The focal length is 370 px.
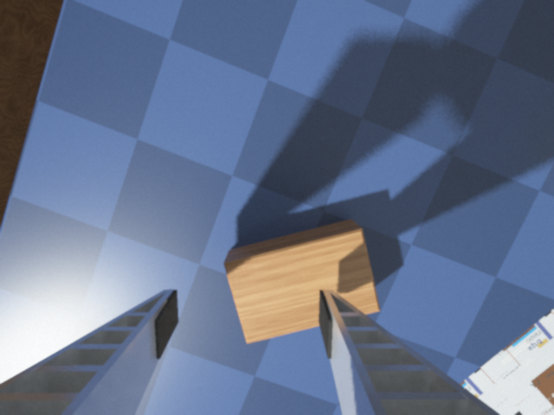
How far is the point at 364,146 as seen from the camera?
0.627 ft

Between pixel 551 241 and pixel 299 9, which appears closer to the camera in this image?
pixel 299 9

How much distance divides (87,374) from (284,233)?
0.118 metres

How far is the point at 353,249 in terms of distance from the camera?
174mm

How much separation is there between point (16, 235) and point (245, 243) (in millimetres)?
121

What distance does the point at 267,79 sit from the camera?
18.5cm

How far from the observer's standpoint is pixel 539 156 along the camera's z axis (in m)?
0.193

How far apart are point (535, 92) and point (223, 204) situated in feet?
0.556

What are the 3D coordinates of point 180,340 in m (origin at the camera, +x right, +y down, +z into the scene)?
(-0.054, 0.074, 0.207)

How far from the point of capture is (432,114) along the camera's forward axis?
0.189m

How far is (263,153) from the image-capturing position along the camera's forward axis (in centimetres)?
19.1

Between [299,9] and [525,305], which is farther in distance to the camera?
[525,305]

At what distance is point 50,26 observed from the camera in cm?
36.6

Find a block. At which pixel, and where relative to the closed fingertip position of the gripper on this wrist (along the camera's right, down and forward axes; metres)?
(296,277), offset (0.022, -0.010, 0.012)

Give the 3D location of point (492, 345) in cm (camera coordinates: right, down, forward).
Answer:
(12.3, 7.9, 21.1)

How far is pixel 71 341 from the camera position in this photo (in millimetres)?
206

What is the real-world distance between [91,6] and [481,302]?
0.254 metres
